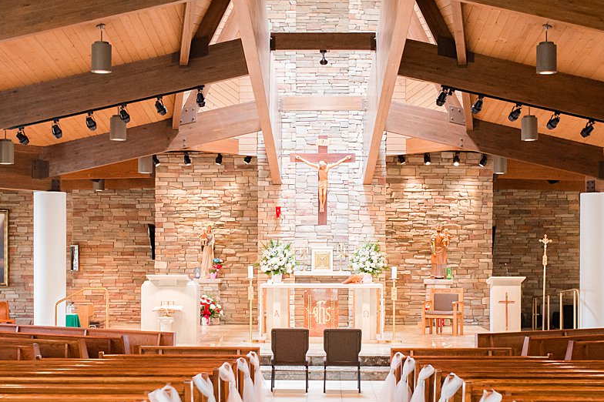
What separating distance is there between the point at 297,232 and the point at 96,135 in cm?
444

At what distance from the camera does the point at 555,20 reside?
850 centimetres

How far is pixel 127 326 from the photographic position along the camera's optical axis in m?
19.5

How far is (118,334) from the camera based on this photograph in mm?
10792

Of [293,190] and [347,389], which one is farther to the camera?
[293,190]

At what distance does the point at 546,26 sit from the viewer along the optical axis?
31.8 feet

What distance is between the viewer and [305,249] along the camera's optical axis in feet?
56.6

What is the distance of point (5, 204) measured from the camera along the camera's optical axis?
20484 mm

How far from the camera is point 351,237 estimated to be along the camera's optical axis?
17.3 m

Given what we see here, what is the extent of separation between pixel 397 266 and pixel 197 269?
407 cm

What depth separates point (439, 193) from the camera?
1832 cm

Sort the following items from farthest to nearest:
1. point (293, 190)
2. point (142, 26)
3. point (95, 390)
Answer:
1. point (293, 190)
2. point (142, 26)
3. point (95, 390)

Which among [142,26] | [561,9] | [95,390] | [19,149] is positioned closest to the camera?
[95,390]

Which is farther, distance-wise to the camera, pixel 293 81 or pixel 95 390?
pixel 293 81

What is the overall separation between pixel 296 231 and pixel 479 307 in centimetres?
410

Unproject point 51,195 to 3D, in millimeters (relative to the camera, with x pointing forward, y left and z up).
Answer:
(14773, 4081, 89)

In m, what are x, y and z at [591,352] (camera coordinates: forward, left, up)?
(9.50, -3.07, -1.60)

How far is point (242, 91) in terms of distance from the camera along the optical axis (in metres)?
17.9

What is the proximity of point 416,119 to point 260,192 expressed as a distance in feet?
12.4

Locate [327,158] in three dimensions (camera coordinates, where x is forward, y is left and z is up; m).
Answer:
(17.10, -0.47, 0.80)

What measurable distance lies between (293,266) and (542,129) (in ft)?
15.1

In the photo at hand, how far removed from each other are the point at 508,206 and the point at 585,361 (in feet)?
41.1

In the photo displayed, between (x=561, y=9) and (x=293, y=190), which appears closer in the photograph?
(x=561, y=9)
